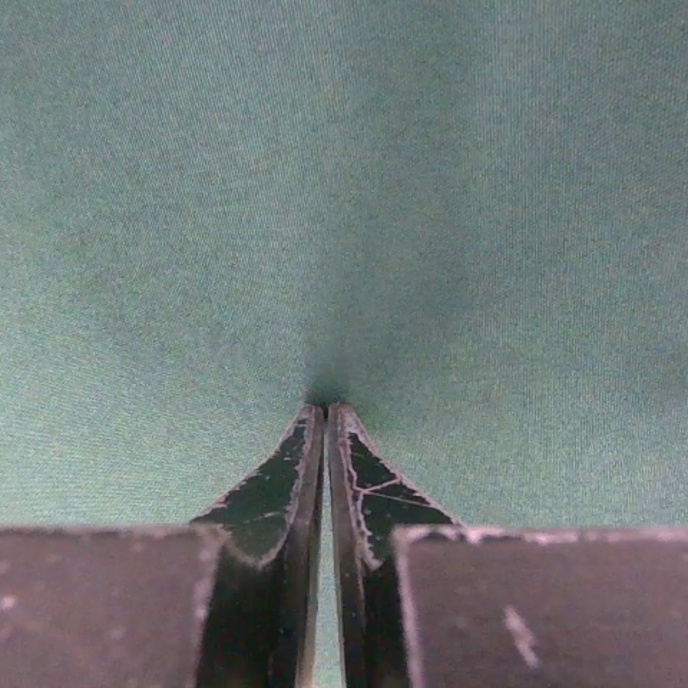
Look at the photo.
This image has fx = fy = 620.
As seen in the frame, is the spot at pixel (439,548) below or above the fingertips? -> below
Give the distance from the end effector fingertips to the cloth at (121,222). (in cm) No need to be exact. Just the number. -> 6
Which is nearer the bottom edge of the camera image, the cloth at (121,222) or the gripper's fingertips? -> the gripper's fingertips
